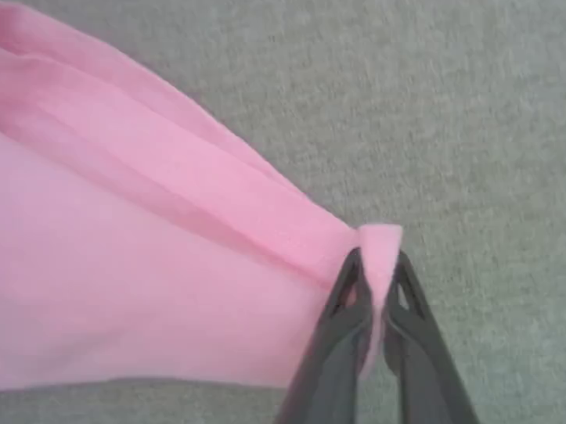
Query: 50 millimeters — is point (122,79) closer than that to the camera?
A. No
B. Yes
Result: A. No
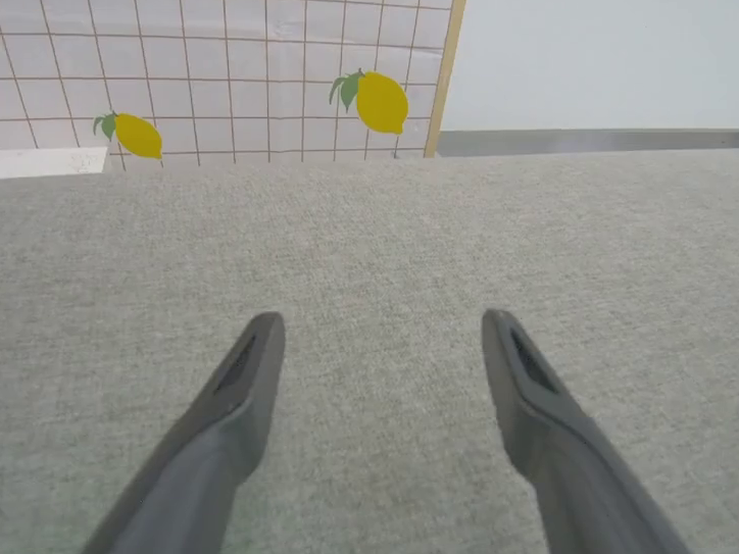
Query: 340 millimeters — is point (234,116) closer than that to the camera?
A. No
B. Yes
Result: A. No
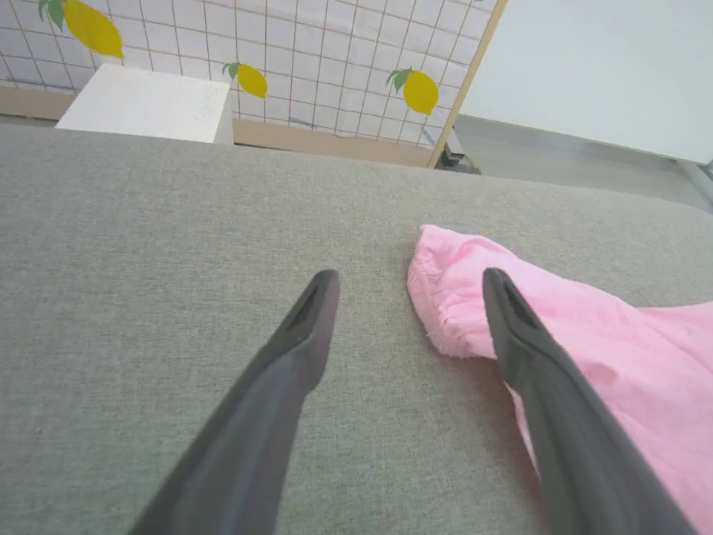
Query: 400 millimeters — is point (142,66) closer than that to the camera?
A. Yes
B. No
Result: B. No
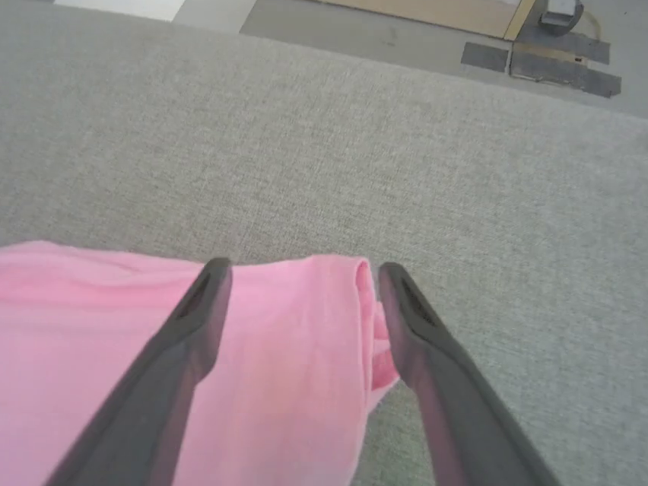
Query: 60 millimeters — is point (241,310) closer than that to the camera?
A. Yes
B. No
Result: B. No
